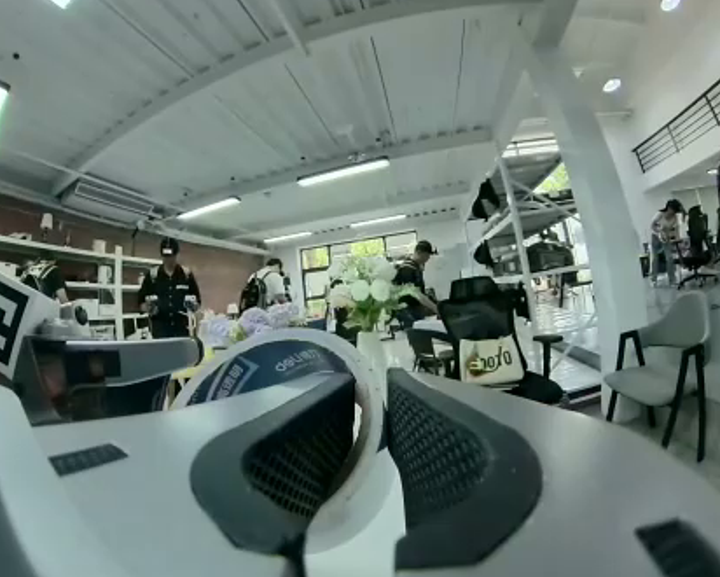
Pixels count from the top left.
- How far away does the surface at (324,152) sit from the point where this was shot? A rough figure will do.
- Around 3.09 m.
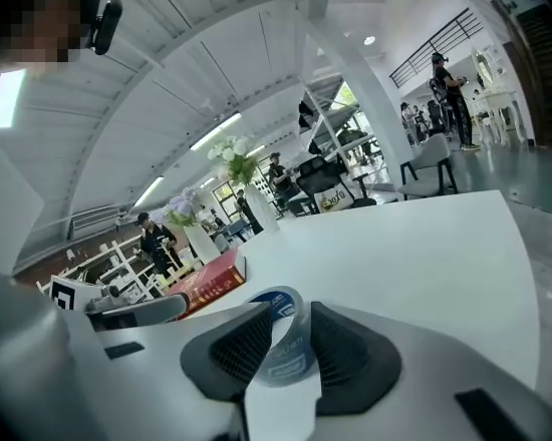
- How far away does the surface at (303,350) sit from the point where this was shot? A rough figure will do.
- Around 0.10 m.
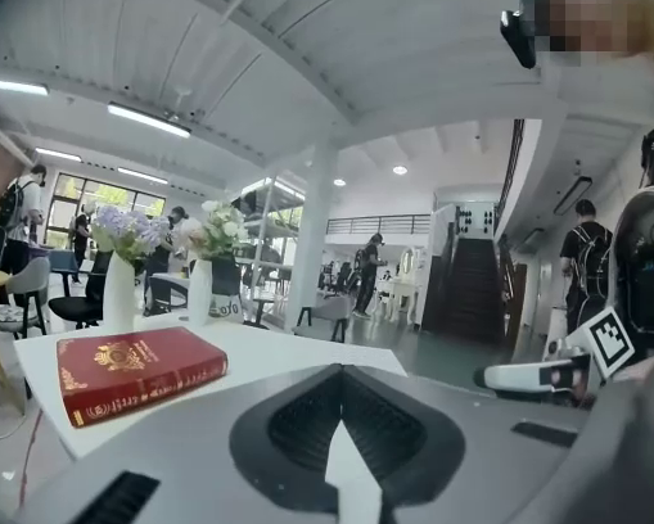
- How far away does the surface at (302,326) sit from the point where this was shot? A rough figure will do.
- Around 1.87 m.
